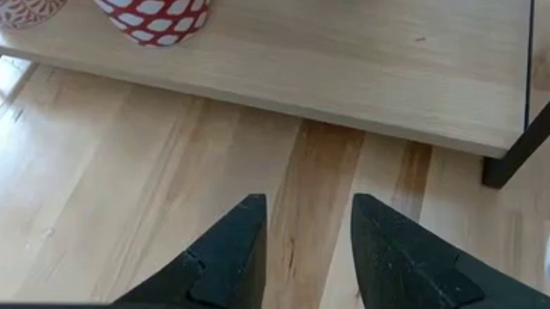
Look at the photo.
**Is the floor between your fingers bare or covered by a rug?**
The floor there is bare wood.

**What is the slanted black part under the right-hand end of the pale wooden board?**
It is a leg holding up the wooden board.

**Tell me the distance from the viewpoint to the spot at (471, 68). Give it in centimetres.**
27.3 centimetres

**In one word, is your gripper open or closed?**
Open

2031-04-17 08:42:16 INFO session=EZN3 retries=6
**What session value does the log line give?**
The session value is EZN3.

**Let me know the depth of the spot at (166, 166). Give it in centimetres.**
31.2 centimetres

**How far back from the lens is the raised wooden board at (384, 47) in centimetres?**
28.7 centimetres

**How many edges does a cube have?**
Twelve edges

